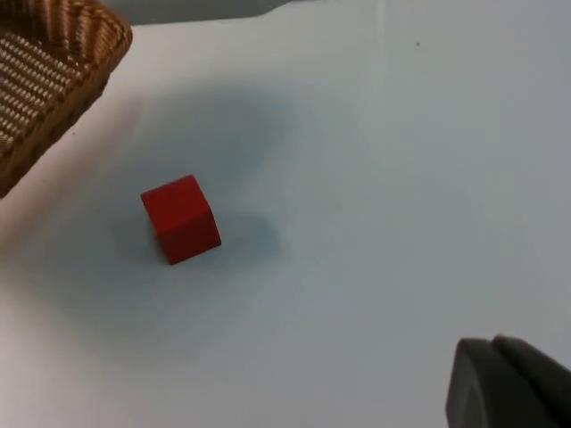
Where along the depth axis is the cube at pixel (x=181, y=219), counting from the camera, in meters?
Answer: Roughly 0.450 m
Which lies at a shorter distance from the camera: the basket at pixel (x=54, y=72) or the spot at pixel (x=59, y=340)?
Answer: The spot at pixel (x=59, y=340)
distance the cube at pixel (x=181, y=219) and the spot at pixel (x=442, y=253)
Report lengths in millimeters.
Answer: Roughly 223 mm
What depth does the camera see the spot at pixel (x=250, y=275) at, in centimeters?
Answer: Roughly 47.0 cm
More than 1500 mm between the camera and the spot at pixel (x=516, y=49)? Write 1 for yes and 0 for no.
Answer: 0
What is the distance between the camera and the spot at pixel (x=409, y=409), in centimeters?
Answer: Roughly 38.7 cm
